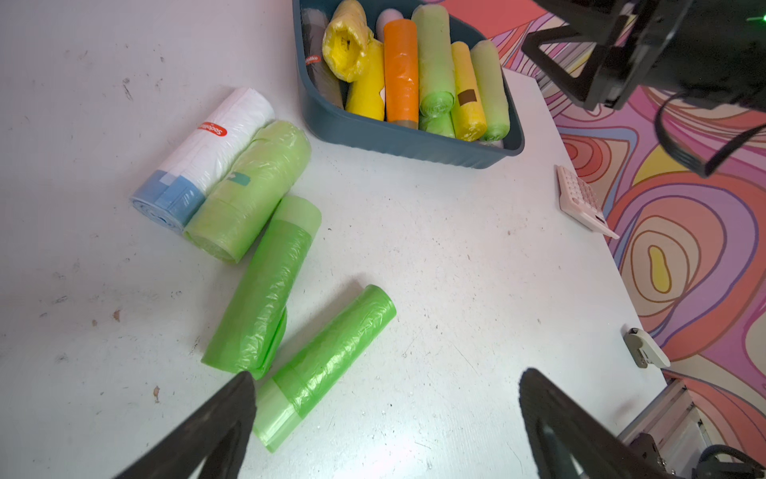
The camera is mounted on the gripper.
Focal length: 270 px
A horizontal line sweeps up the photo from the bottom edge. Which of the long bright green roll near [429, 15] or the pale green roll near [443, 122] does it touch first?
the pale green roll

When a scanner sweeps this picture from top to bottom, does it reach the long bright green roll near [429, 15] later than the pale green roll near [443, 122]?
no

